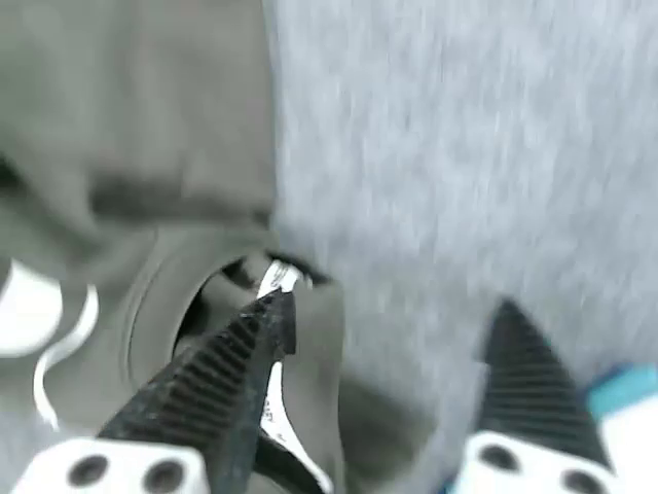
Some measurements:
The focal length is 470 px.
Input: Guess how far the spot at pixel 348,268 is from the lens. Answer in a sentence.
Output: Measured from the camera, the spot at pixel 348,268 is 23 cm away.
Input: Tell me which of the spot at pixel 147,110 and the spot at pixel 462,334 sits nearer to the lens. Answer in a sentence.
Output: Weighing the spot at pixel 147,110 against the spot at pixel 462,334 for camera distance, the nearer is the spot at pixel 147,110.
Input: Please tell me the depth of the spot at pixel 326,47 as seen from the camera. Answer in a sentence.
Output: The spot at pixel 326,47 has a depth from the camera of 20 cm.
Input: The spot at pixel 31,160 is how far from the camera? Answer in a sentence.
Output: The spot at pixel 31,160 is at a depth of 20 cm.
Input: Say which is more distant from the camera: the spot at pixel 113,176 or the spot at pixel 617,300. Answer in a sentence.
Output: Between the spot at pixel 113,176 and the spot at pixel 617,300, the one lying at greater depth is the spot at pixel 617,300.
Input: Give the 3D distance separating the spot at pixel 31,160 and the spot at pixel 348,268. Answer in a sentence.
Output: Going straight from the spot at pixel 31,160 to the spot at pixel 348,268 covers 15 cm.
